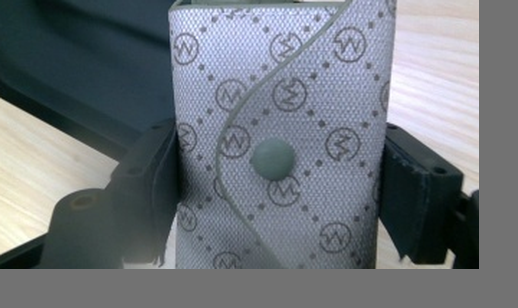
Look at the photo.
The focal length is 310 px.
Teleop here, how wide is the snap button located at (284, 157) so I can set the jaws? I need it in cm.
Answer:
1.1 centimeters.
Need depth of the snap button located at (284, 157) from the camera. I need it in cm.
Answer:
7.6 centimeters.
